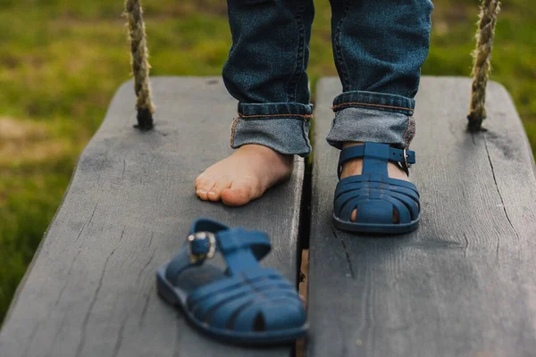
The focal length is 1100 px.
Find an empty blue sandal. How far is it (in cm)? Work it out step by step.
Location: (231, 288)
Edges: (180, 251), (303, 335)
Apparent size = √((303 - 180)² + (335 - 251)²) = 149 px
Real size ≈ 10.0 cm
Depth = focal length × real size / apparent size = 1100 × 10.0 / 149 = 73.8 cm
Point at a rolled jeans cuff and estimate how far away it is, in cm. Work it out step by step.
Location: (372, 119)
Edges: (333, 119), (414, 120)
Apparent size = √((414 - 333)² + (120 - 119)²) = 81 px
Real size ≈ 6.6 cm
Depth = focal length × real size / apparent size = 1100 × 6.6 / 81 = 89.6 cm
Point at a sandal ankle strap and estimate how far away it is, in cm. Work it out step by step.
Location: (377, 153)
Edges: (340, 153), (414, 155)
Apparent size = √((414 - 340)² + (155 - 153)²) = 74 px
Real size ≈ 6.0 cm
Depth = focal length × real size / apparent size = 1100 × 6.0 / 74 = 89.2 cm
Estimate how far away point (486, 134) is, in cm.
106.9
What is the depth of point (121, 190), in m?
0.939
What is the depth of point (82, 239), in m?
0.855
